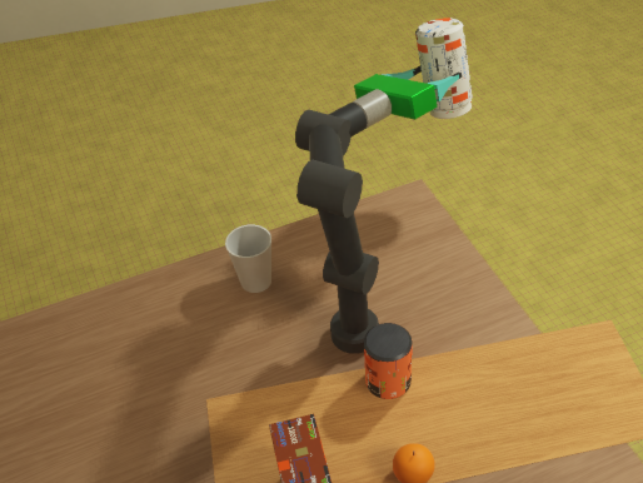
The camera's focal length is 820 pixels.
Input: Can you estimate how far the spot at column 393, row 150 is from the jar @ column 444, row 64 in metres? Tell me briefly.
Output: Close to 1.6 m.
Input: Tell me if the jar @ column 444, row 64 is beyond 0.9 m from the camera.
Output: Yes
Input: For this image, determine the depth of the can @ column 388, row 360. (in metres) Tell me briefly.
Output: I'd say 1.2 m.
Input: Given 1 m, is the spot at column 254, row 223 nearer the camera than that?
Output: No
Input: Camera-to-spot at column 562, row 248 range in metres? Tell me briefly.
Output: 2.6 m.
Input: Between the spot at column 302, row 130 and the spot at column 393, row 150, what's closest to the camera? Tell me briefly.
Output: The spot at column 302, row 130 sits closer.
